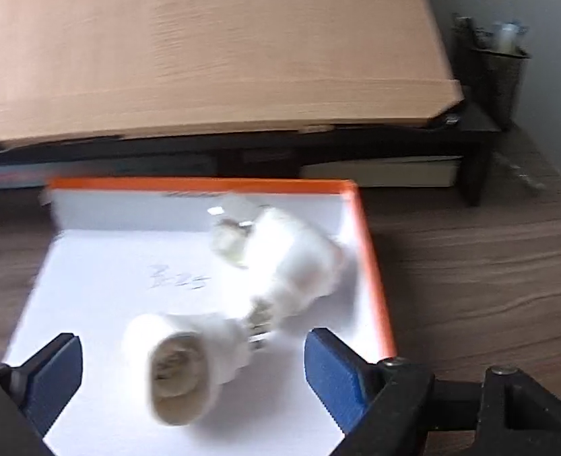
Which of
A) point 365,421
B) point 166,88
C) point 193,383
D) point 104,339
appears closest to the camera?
point 365,421

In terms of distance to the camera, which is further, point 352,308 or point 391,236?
point 391,236

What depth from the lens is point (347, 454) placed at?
0.065 metres

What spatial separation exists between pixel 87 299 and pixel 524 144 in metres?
0.486

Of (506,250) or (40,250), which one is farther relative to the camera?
(506,250)

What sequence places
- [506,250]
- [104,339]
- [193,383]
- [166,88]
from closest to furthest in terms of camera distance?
[193,383], [104,339], [166,88], [506,250]

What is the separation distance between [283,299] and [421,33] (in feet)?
0.858

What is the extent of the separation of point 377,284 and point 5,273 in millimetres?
268

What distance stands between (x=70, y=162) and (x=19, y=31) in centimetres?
12.5

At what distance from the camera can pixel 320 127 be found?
0.350 metres

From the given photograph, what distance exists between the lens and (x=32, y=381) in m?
0.091

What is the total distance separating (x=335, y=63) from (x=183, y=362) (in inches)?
10.11

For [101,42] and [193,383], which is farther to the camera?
[101,42]

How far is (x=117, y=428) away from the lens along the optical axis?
0.250 metres

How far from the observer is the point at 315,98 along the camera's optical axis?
0.352 metres

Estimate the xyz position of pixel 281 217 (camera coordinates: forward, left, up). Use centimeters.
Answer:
(31.5, 0.0, 0.7)

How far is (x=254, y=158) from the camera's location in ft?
1.432

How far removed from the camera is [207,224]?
37.4cm

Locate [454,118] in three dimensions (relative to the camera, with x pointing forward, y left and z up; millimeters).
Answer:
(367, -137, 82)

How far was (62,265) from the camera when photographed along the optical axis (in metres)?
0.345

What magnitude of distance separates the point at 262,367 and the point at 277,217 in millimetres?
93

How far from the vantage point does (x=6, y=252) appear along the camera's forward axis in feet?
1.164

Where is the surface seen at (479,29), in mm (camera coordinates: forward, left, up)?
(482, -222, 207)
